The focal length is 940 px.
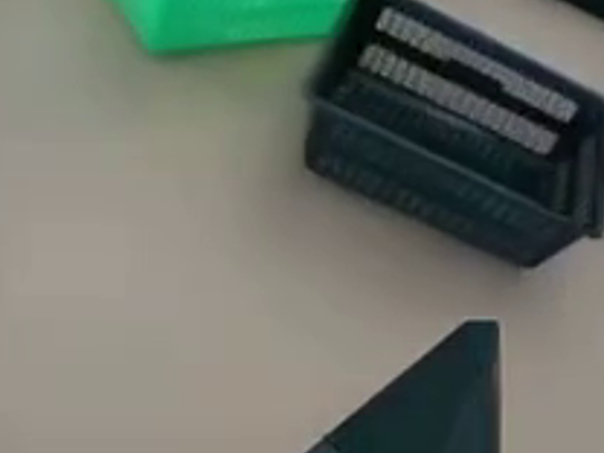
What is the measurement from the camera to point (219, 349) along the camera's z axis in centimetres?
42.4

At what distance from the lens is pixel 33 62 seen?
49.1 centimetres

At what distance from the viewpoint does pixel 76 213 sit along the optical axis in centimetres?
44.3

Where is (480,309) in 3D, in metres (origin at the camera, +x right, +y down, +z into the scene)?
(0.094, 0.043, 0.487)

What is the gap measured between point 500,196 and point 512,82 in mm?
91

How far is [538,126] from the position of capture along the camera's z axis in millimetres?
551

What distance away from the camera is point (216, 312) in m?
0.435

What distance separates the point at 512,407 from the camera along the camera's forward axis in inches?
17.88

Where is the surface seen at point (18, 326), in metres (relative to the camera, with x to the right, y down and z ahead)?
(-0.106, 0.039, 0.402)

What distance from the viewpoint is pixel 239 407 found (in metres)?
0.410

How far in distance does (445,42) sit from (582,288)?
162mm

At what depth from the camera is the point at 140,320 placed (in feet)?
1.377

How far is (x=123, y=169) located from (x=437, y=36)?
189 mm

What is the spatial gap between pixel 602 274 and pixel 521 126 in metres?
0.102

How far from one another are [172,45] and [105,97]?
0.166 feet

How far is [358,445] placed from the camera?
7.5cm

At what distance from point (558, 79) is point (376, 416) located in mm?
483

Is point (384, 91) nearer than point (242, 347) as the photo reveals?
No

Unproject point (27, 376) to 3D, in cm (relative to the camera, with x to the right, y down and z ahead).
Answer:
(-9.9, 5.6, 39.0)
